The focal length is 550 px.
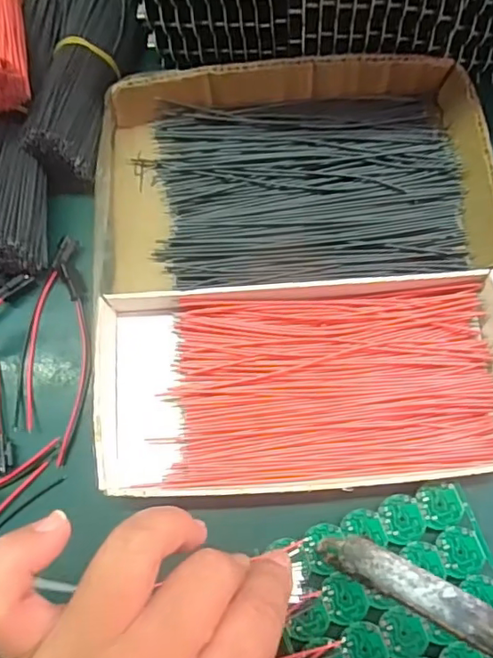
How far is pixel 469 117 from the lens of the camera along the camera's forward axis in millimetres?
280

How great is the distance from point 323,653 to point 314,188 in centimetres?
21.8

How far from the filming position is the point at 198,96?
0.974 ft

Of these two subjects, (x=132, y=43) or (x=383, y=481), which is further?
(x=132, y=43)

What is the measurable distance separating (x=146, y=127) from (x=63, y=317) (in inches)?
4.37

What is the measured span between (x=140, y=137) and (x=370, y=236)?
0.440ft

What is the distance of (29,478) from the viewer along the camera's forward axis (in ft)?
0.850

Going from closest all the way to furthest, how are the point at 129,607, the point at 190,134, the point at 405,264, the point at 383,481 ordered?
1. the point at 129,607
2. the point at 383,481
3. the point at 405,264
4. the point at 190,134

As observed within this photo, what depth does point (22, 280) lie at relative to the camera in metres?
0.283

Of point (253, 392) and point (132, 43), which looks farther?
point (132, 43)

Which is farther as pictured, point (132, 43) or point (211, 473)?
point (132, 43)

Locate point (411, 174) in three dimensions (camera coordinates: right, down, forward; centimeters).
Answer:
(8.4, -7.8, 28.3)

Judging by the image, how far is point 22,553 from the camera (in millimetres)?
161

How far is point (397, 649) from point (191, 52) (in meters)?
0.313

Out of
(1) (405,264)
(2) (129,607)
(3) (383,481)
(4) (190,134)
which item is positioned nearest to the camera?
(2) (129,607)

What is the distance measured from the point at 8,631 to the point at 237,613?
0.069 meters

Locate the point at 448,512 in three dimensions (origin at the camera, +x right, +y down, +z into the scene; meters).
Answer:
(0.092, 0.083, 0.240)

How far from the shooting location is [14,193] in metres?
0.267

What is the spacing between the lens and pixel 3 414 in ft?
0.888

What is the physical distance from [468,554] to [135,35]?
31.3cm

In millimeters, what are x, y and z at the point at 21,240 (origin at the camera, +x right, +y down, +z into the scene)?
(-106, -41, 267)

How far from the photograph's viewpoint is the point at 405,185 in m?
0.282

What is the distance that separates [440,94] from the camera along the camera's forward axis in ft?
0.978
